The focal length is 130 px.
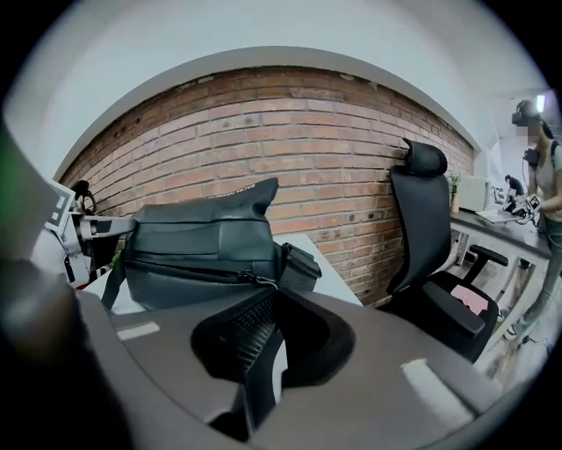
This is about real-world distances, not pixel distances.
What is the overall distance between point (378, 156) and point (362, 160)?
103 millimetres

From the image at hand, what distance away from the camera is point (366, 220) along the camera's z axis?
0.543 meters

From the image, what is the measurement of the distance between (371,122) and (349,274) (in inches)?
28.82

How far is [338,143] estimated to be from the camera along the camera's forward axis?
1.482ft

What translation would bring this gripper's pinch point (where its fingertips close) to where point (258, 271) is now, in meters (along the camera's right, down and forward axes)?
(-0.015, -0.007, 0.014)

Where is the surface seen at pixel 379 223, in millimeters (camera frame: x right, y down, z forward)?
(475, 5, 556)

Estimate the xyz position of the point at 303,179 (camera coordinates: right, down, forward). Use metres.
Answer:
(0.081, -0.159, 0.474)

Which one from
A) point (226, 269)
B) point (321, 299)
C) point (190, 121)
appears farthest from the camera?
point (190, 121)

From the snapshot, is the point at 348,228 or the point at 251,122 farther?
the point at 348,228

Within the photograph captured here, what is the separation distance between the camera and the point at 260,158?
44.0 centimetres

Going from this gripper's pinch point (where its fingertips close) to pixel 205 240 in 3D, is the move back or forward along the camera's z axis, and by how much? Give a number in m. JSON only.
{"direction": "forward", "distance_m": 0.020}

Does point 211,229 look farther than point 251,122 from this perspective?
No

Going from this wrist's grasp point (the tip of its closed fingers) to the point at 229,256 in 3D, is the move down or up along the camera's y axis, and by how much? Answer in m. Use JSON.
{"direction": "up", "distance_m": 0.020}

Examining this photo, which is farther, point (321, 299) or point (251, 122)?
point (251, 122)

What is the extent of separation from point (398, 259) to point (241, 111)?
1088 mm

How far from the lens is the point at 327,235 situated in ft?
1.763

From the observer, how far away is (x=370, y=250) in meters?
0.586

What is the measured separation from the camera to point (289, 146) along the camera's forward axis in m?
0.439

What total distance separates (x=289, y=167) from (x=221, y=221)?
0.395 m

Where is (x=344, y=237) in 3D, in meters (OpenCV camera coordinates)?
(0.279, 0.067, 0.550)

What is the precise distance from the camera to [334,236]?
54.4 centimetres

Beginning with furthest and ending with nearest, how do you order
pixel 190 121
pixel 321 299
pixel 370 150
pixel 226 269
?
1. pixel 370 150
2. pixel 190 121
3. pixel 226 269
4. pixel 321 299

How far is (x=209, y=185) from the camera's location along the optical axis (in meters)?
0.443

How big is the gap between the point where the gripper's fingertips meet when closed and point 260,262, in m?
0.026

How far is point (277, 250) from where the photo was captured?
127 millimetres

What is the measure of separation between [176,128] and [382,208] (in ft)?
3.130

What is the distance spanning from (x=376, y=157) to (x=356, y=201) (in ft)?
0.740
